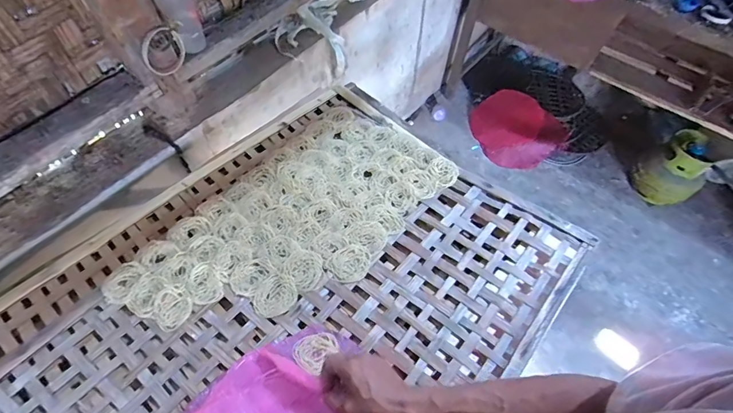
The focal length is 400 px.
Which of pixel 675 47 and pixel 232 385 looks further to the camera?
pixel 675 47

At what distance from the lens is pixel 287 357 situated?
0.623 m

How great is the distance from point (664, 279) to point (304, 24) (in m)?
1.443

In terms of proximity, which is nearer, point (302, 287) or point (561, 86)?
point (302, 287)

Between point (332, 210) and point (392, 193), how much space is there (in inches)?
4.97

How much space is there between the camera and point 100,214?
785 millimetres

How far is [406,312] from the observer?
67.6 cm

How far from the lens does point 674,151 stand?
1394 mm

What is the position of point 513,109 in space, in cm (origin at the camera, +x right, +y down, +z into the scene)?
(63.4, -41.9, 170.6)

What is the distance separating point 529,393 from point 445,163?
0.490 meters

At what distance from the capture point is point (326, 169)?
0.837m

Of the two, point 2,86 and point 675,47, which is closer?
point 2,86

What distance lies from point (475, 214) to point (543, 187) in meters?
0.999

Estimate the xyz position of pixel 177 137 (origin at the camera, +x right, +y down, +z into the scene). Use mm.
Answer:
(-413, -151, 863)

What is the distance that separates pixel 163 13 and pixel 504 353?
88.6cm

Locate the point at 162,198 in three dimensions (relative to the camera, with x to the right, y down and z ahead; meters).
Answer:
(-0.409, -0.017, 0.795)

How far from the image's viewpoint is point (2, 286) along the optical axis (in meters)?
0.682

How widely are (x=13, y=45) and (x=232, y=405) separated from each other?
26.79 inches

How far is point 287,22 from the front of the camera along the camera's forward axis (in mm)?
1046

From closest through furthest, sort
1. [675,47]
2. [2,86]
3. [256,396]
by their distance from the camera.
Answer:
[256,396], [2,86], [675,47]

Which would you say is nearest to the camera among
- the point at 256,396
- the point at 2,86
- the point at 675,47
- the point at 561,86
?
the point at 256,396

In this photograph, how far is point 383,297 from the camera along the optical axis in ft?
2.269

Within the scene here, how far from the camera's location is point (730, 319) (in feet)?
4.201
